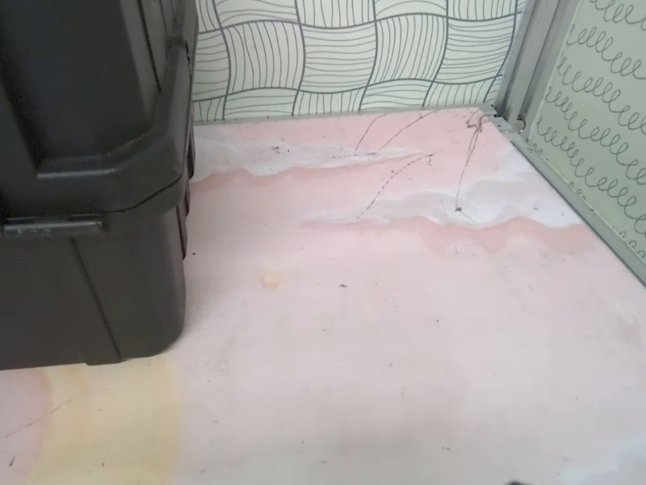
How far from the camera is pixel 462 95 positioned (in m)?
0.48

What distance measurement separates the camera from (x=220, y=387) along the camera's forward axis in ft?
0.69

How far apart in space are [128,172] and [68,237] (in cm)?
3.6

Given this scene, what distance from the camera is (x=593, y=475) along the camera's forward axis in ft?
0.65

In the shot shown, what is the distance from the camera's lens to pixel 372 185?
344 millimetres

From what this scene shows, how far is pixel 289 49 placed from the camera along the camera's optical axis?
0.41 metres

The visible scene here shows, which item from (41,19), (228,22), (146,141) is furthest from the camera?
(228,22)

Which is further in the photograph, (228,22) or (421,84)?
(421,84)

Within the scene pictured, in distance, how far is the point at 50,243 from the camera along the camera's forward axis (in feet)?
0.50

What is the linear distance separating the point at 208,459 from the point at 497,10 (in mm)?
431

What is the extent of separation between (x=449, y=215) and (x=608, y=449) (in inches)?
6.27

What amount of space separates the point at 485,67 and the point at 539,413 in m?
0.35

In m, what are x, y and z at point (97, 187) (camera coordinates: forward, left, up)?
(0.138, 0.072, 0.016)

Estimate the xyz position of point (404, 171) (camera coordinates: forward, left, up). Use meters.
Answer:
(0.358, -0.061, 0.051)

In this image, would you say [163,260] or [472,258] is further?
[472,258]

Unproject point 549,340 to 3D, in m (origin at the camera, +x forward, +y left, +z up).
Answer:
(0.248, -0.119, -0.049)

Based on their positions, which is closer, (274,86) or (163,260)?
(163,260)

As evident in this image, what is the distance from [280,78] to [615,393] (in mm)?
340

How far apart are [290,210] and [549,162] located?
29.6 centimetres

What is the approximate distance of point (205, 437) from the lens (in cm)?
19.4

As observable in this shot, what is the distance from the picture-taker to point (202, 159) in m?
0.36

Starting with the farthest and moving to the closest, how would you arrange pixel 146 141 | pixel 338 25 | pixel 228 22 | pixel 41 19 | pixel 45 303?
pixel 338 25 > pixel 228 22 > pixel 45 303 > pixel 146 141 > pixel 41 19

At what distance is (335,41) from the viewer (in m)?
0.41
